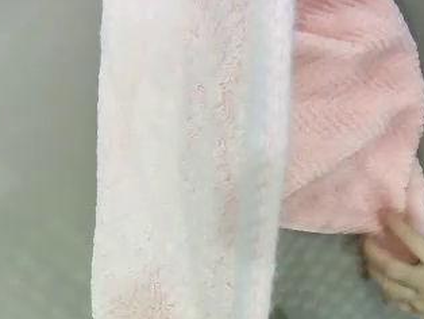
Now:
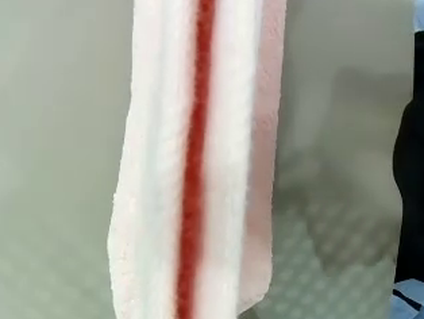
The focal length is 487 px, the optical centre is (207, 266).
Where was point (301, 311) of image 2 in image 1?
[328, 310]
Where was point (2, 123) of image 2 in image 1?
[26, 108]
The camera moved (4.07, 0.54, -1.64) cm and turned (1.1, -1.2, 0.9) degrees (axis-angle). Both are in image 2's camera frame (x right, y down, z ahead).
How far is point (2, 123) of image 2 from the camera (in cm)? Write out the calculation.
Match in image 1: (26, 108)
Lens distortion: too large to triangulate
Depth ≈ 43.3 cm
